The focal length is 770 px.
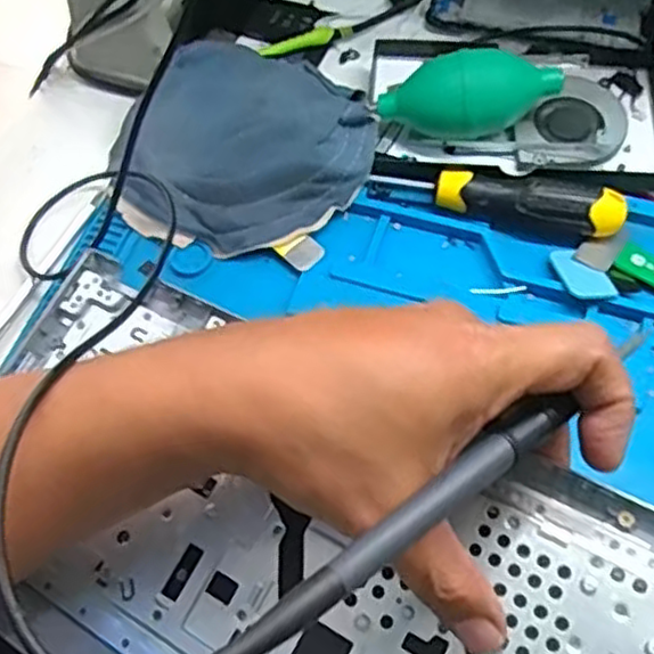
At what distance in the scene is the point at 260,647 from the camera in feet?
0.701

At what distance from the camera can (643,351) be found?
0.410m

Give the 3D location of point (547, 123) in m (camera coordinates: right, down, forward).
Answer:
(0.136, -0.126, 0.479)

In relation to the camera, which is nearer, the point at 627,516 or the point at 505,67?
the point at 627,516

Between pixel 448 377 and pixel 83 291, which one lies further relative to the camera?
pixel 83 291

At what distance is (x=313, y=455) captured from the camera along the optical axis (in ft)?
0.831

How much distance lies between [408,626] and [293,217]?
9.56 inches

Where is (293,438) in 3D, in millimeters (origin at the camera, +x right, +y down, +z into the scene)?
(-11, 36, 253)

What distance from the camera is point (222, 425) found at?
25.3 centimetres

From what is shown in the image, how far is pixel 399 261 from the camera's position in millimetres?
448

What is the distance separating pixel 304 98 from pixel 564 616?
33.1 centimetres

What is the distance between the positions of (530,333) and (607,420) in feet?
0.141

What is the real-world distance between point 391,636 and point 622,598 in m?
0.086

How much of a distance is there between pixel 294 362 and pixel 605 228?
25.7cm

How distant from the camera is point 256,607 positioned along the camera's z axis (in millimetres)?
313

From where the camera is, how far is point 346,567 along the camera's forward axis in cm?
23.0

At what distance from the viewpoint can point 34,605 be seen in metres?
0.336

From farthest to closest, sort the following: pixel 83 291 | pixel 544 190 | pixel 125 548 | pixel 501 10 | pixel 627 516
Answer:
pixel 501 10
pixel 544 190
pixel 83 291
pixel 125 548
pixel 627 516

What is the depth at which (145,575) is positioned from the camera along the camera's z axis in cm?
32.9

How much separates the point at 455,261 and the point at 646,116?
0.164 metres

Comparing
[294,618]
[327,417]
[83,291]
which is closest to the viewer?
[294,618]

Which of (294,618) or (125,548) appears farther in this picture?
(125,548)

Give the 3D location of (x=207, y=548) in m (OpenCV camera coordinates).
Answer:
(-0.051, 0.094, 0.329)
